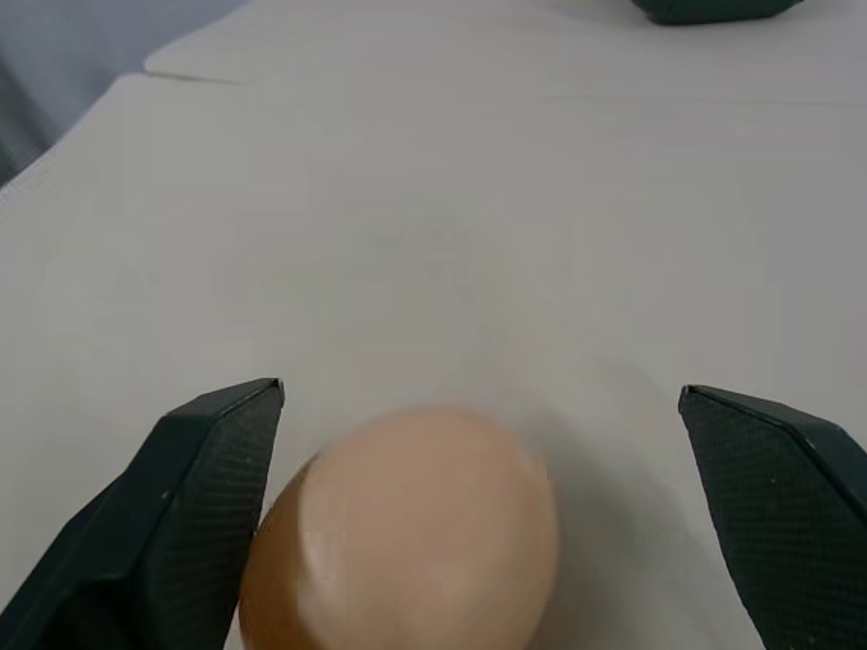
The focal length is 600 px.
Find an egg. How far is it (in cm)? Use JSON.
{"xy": [398, 560], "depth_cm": 7.2}
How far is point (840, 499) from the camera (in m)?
0.063
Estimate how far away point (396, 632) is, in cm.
6.9
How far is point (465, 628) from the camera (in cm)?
7.0
